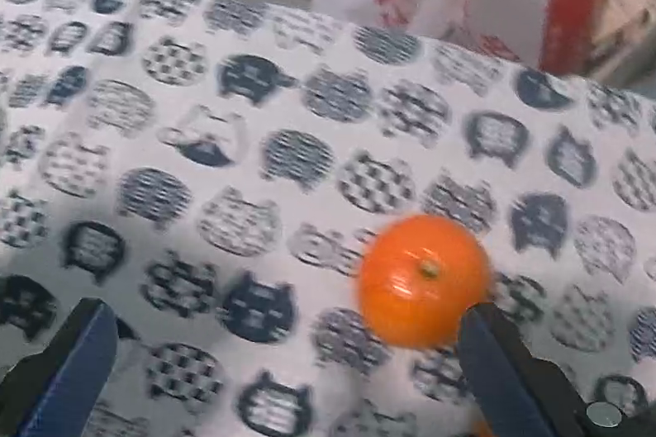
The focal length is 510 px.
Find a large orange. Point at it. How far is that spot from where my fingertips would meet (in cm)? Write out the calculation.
Where the fingertips would meet: pixel (289, 317), depth ~ 12.9 cm
Large orange: pixel (424, 282), depth ~ 20.9 cm
Ahead = object depth - fingertip depth = 20.9 - 12.9 = 8.0 cm
Right of the fingertips ~ 5.8 cm
Down from the fingertips ~ 0.9 cm
Distance = sqrt(ahead**2 + right**2 + down**2) = sqrt(8.0**2 + 5.8**2 + 0.9**2) = 9.9 cm
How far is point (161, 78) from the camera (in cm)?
31.7
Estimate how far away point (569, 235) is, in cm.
25.7
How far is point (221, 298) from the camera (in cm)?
26.3
